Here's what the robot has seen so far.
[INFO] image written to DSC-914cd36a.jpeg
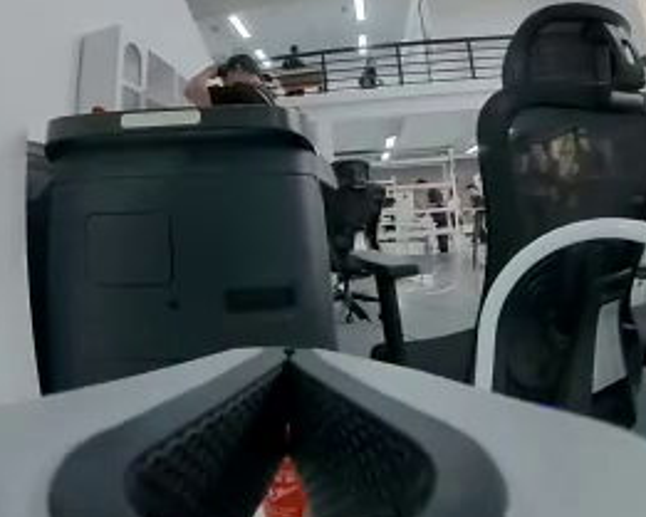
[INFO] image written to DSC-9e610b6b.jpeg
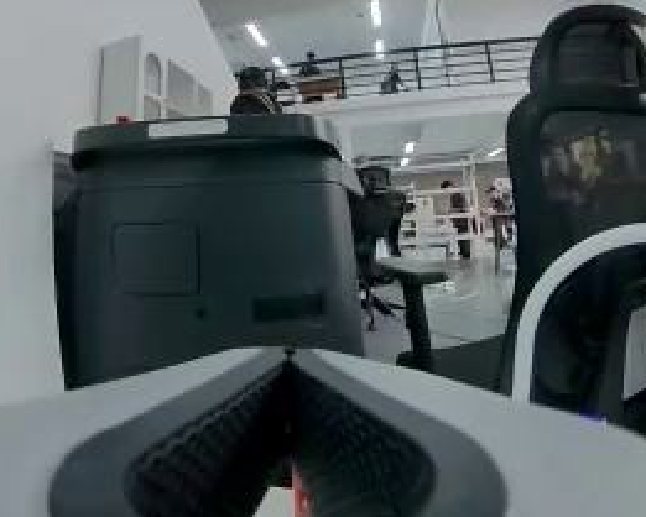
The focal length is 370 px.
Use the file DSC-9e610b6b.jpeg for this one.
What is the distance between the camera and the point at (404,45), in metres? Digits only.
5.22
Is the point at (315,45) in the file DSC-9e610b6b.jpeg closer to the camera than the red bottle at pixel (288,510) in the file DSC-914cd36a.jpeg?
Nope
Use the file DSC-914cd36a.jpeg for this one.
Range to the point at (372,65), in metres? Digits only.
5.09
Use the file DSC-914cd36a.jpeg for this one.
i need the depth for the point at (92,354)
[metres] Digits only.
0.59
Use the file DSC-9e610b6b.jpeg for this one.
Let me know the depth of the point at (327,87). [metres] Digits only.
5.31
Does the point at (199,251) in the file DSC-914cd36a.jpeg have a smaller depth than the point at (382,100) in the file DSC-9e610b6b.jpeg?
Yep
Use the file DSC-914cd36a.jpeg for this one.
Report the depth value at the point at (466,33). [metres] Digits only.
4.67
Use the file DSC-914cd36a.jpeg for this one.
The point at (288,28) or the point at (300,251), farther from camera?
point at (288,28)
